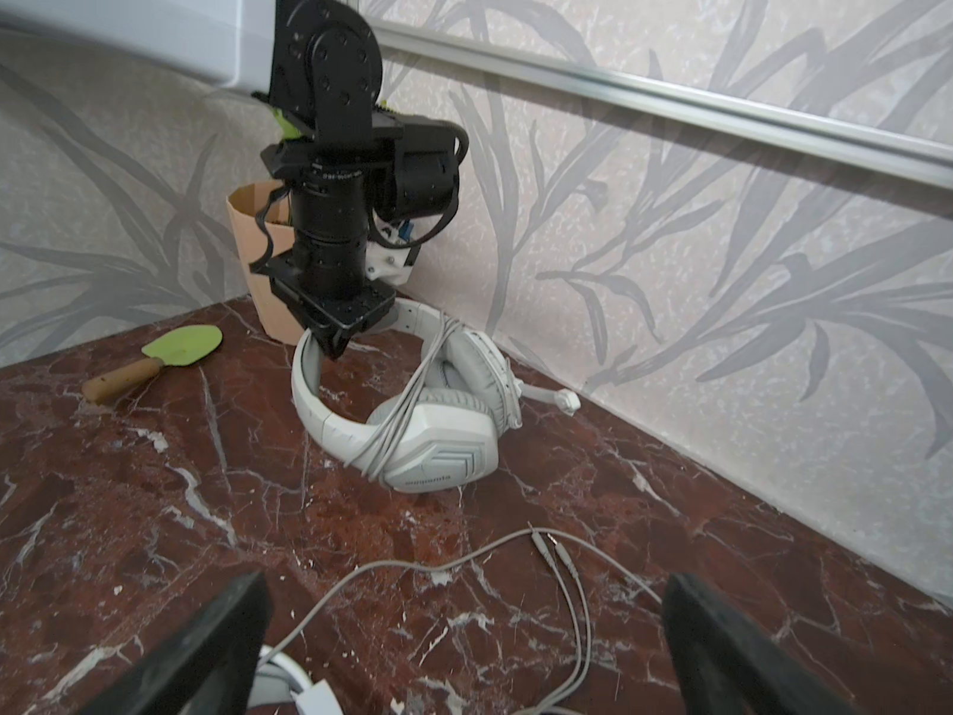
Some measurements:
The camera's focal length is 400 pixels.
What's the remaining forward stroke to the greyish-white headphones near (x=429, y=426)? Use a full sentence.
The axial distance from the jaws to the greyish-white headphones near (x=429, y=426) is 19.6 cm.
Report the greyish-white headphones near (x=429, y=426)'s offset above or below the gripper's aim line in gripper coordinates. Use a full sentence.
In the tool frame, the vertical correction needed to align with the greyish-white headphones near (x=429, y=426) is 9.6 cm down.
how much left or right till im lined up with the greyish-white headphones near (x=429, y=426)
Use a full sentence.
To be in line with the greyish-white headphones near (x=429, y=426), the fingertips should slide 2.1 cm left.
